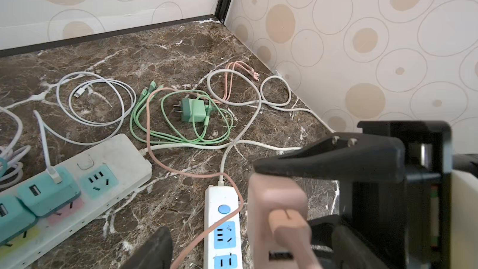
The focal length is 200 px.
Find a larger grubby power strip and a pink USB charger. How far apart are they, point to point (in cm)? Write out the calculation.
Larger grubby power strip: pixel (117, 162), depth ≈ 29.1 cm
Pink USB charger: pixel (266, 202), depth ≈ 9.6 cm
Gap across the image ≈ 20.4 cm
Depth gap = 29.1 - 9.6 = 19.5 cm
Distance = sqrt(gap across the image^2 + depth gap^2) = sqrt(20.4^2 + 19.5^2) = 28.2 cm
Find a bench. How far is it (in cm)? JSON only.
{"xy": [170, 47], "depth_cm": 50.6}
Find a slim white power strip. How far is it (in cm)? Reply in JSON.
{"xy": [223, 250], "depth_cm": 28.6}
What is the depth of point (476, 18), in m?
0.392
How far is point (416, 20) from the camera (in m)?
0.443
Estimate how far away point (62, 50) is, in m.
0.381
